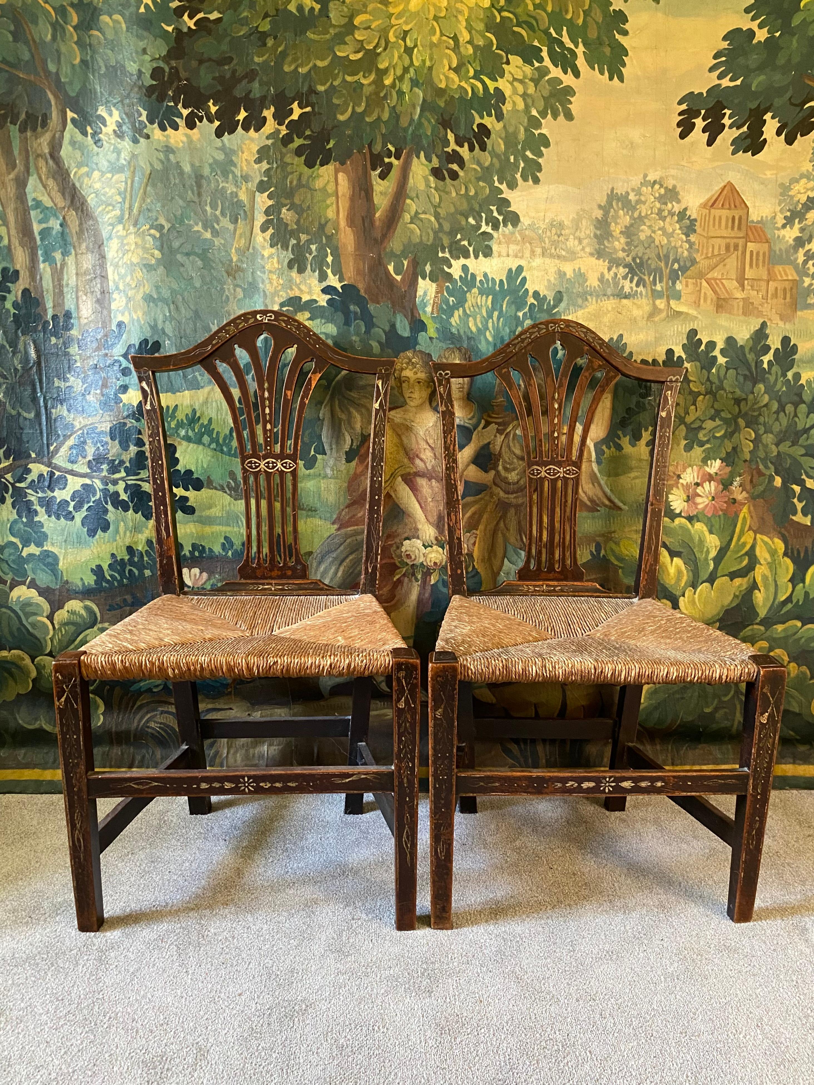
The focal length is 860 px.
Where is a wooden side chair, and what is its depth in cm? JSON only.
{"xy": [248, 619], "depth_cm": 138.4}
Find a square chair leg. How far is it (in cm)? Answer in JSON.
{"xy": [78, 789], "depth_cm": 122.2}
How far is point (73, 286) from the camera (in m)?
1.60
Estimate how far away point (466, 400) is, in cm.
164.5
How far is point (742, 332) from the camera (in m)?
1.63
